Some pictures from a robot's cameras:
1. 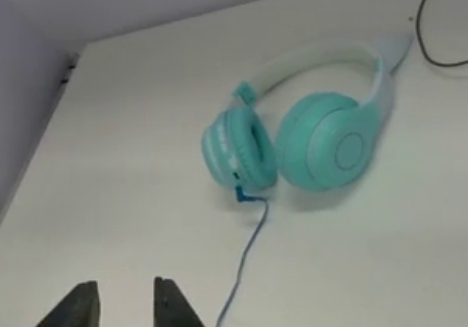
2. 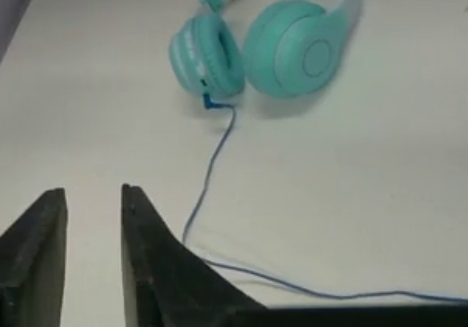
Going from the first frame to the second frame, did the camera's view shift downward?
yes
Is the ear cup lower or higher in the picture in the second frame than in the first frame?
higher
